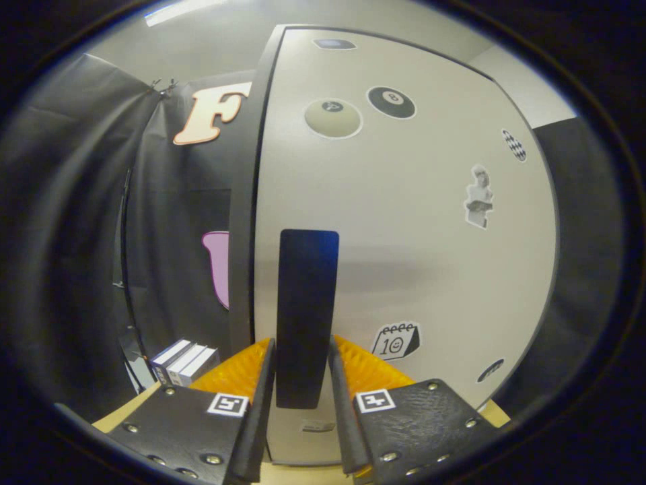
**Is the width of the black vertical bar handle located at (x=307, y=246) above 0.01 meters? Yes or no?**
Yes.

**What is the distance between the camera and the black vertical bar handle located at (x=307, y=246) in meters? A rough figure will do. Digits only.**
0.11

